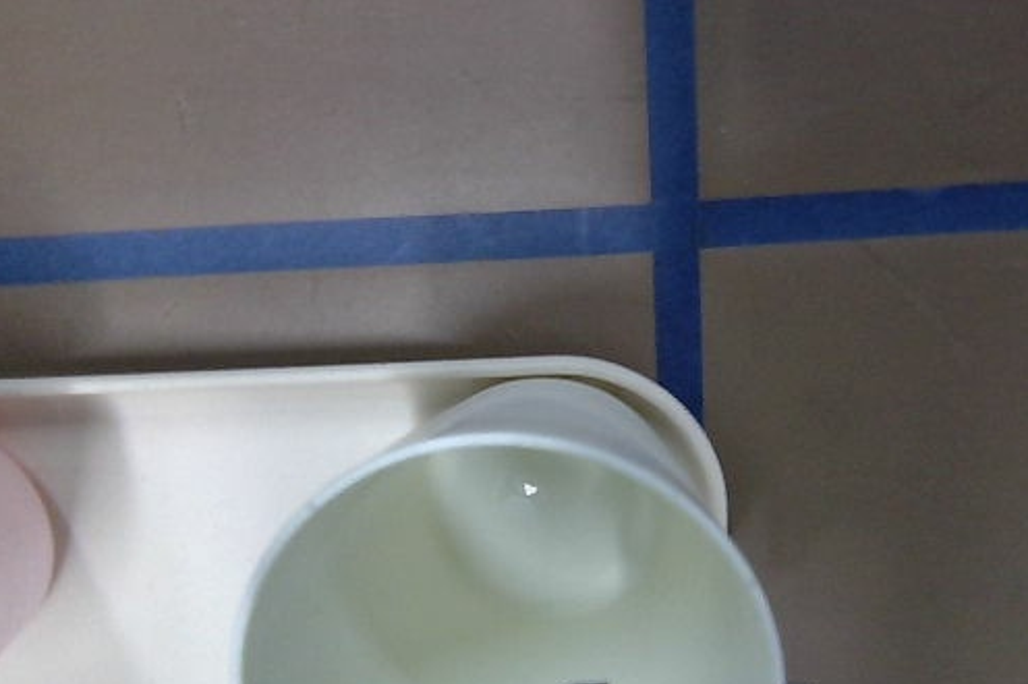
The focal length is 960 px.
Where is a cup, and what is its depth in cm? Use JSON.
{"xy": [527, 550], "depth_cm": 21.3}
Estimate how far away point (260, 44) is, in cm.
19.1
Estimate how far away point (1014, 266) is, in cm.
20.5
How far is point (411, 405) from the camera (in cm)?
20.6
